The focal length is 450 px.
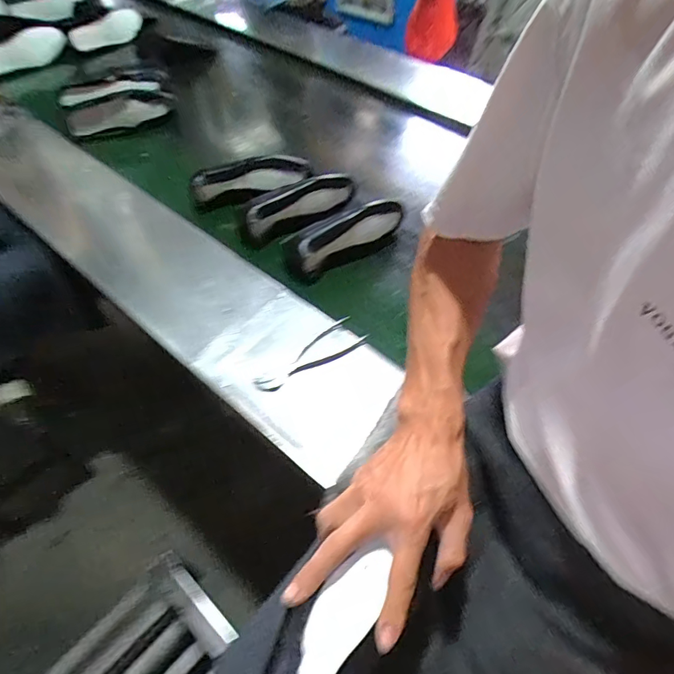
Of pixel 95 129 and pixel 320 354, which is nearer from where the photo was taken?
pixel 320 354

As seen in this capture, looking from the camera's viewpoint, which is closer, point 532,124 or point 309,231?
point 532,124

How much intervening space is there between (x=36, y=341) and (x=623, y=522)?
1.073 metres

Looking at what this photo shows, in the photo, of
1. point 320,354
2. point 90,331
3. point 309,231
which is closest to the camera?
point 320,354

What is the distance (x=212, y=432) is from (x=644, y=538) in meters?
1.121

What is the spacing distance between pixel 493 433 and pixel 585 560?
0.133 meters

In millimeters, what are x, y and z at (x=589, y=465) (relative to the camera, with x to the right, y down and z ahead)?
(198, 101, 354)

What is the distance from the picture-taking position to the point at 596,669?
36.9cm

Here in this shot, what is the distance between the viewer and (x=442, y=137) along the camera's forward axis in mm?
1212

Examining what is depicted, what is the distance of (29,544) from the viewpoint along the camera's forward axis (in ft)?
3.994

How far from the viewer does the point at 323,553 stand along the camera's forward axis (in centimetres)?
35.9

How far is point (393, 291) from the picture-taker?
90.4 cm

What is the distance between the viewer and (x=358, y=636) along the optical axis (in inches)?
13.93

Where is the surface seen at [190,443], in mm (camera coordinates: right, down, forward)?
(-412, 299, 1270)

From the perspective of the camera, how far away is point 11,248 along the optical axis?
0.883m

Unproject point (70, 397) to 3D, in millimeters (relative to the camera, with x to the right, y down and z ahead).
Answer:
(-619, 140, 1047)

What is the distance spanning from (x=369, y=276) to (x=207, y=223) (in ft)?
1.223

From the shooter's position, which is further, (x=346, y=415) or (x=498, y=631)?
(x=346, y=415)

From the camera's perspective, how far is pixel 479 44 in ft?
6.075

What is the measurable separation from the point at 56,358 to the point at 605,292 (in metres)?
1.078

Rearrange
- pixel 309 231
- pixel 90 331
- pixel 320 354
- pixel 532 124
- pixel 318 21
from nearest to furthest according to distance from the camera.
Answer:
pixel 532 124 < pixel 320 354 < pixel 309 231 < pixel 90 331 < pixel 318 21

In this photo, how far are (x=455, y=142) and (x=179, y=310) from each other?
87.4 cm

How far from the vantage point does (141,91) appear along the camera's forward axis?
1.158 meters
